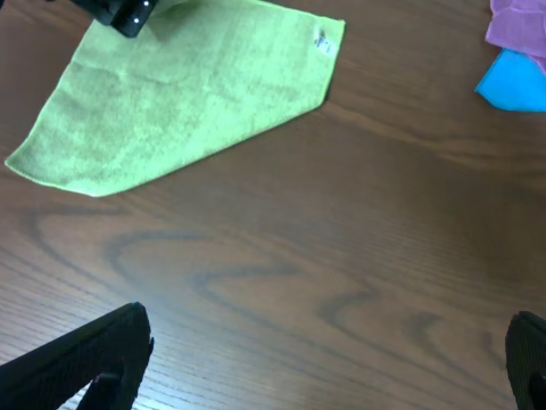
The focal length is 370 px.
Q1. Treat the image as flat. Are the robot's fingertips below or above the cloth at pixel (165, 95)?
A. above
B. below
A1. B

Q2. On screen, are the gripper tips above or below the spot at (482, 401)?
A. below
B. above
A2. B

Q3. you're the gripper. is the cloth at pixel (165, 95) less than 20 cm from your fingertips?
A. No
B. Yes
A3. A

